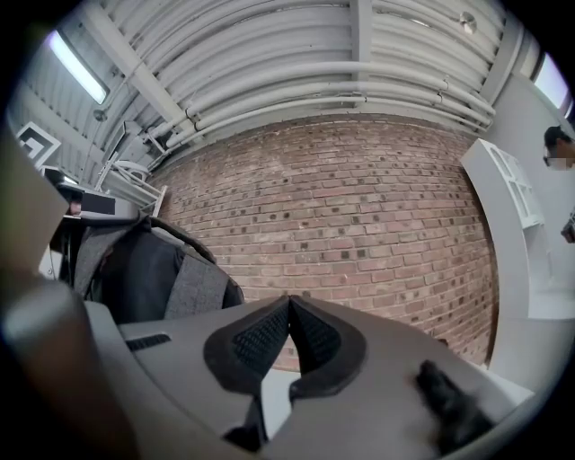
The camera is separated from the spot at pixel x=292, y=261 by 0.669 m.
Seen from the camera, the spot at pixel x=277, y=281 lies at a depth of 0.654 m.
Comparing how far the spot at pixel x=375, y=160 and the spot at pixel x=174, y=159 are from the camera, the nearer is the spot at pixel x=375, y=160.
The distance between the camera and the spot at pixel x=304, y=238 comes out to 0.693 m.
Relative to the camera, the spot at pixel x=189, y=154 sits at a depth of 1.274 m.
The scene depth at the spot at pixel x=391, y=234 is 0.601 m.
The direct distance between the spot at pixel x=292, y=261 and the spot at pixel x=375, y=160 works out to 0.828 m.
